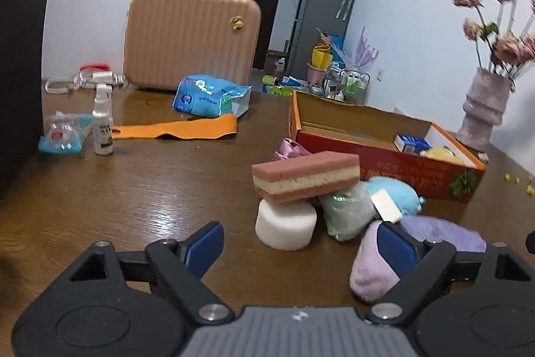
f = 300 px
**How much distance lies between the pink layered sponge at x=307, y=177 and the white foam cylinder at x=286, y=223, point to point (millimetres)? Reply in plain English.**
Straight-line distance, the pink layered sponge at x=307, y=177 to the white foam cylinder at x=286, y=223: 49 millimetres.

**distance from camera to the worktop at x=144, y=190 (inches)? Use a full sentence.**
Measured from the camera, the worktop at x=144, y=190 is 12.2 inches away.

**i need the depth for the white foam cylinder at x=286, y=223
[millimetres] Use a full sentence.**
Seen from the camera, the white foam cylinder at x=286, y=223 lies at a depth of 273 millimetres.

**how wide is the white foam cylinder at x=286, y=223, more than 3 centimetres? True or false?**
true

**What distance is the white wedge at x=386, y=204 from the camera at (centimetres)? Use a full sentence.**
The distance between the lens and the white wedge at x=386, y=204 is 30.6 centimetres.

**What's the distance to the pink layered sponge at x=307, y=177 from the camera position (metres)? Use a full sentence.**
The pink layered sponge at x=307, y=177 is at a depth of 0.282 metres.

